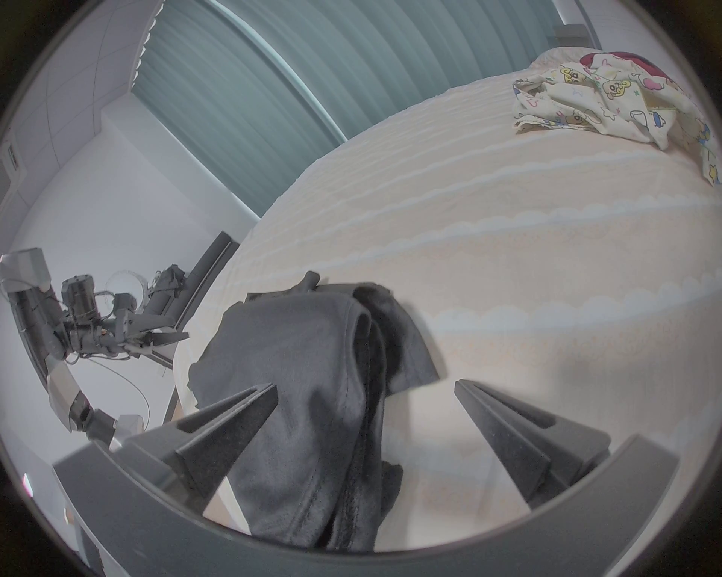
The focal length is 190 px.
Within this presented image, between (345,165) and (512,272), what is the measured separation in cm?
60.1

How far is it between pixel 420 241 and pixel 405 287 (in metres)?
0.049

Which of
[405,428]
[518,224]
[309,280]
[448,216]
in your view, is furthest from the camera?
[309,280]

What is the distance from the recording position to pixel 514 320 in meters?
0.089

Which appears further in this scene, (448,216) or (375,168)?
(375,168)

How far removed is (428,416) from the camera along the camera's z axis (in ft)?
0.292

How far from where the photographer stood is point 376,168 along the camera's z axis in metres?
0.361

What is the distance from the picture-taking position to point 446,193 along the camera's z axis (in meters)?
0.184

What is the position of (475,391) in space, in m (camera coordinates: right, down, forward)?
(0.051, 0.046, 0.073)

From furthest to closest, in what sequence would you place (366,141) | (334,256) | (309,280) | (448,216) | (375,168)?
(366,141) → (375,168) → (334,256) → (309,280) → (448,216)

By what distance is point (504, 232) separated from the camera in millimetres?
120

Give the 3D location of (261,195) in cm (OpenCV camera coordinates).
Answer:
(-113.9, -107.3, 196.1)

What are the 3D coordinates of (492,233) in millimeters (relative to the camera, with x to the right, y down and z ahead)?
(100, -42, 127)

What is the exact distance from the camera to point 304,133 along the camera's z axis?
129.3 centimetres

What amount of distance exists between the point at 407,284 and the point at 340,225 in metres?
0.175

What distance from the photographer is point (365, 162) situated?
17.30 inches

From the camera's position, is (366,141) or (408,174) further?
(366,141)

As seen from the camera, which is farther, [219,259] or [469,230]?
[219,259]

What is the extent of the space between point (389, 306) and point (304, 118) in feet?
5.775

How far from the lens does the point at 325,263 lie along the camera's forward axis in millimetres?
243

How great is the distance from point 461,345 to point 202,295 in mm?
2281

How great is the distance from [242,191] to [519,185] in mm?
2593

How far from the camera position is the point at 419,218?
0.186 metres
